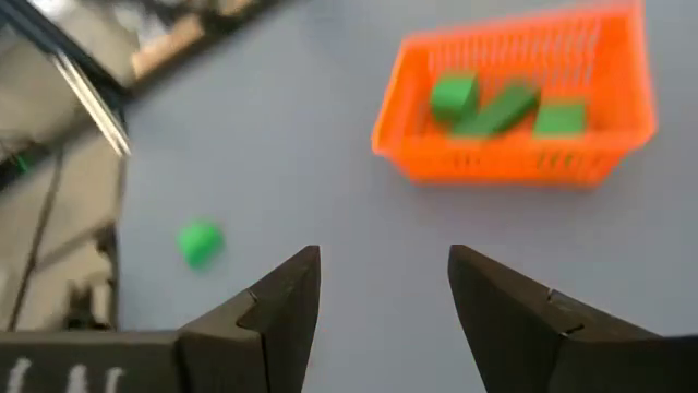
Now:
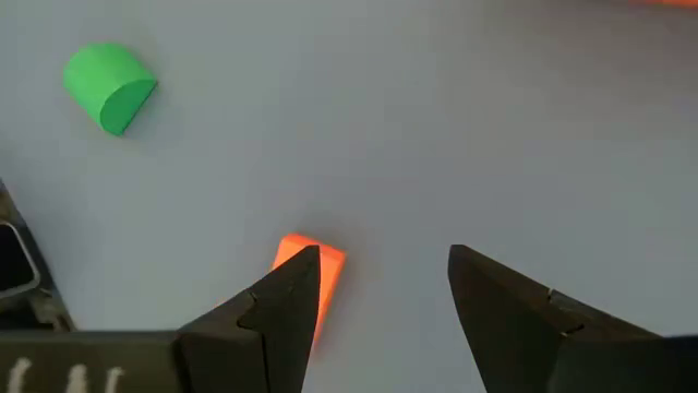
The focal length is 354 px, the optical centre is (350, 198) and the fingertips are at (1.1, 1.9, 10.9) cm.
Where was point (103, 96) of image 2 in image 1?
[194, 245]
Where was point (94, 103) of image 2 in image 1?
[189, 248]
